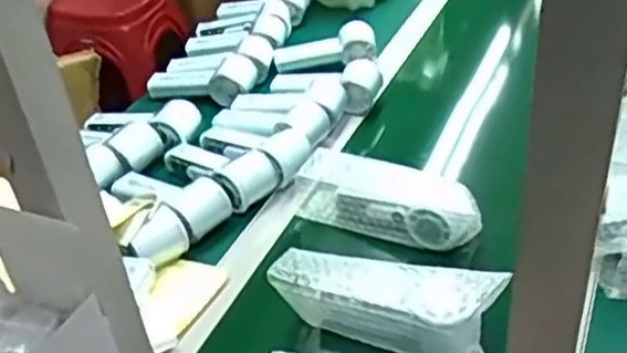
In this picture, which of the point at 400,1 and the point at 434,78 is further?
the point at 434,78

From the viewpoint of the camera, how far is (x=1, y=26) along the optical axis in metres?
0.449

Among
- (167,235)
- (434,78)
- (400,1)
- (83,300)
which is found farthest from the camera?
(434,78)

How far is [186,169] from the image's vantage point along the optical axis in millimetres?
927

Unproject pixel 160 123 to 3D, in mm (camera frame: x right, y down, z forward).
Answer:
(-191, -67, 971)

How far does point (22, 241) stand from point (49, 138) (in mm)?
71

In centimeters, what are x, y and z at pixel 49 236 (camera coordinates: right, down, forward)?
(-16.9, 3.9, 50.0)

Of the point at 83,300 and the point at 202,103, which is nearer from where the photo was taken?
the point at 83,300

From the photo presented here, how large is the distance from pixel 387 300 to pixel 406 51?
2.892 feet

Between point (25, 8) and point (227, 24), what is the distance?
2.633 ft

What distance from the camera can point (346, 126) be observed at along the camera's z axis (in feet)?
3.358

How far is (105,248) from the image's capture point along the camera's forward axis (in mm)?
554

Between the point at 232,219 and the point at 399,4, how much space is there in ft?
2.306

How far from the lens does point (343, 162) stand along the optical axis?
860 millimetres

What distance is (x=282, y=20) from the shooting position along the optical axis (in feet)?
3.957

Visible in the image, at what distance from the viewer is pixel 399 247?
0.826 meters

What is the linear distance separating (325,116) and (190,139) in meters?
0.176

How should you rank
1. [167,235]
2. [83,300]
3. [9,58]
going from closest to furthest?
[9,58] < [83,300] < [167,235]

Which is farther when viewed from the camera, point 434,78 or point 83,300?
point 434,78

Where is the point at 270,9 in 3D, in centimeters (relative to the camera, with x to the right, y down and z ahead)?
(-6.8, -27.0, 122.9)

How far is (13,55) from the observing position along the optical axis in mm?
463

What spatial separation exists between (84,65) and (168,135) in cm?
41.8

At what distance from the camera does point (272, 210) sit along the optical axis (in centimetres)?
92.2
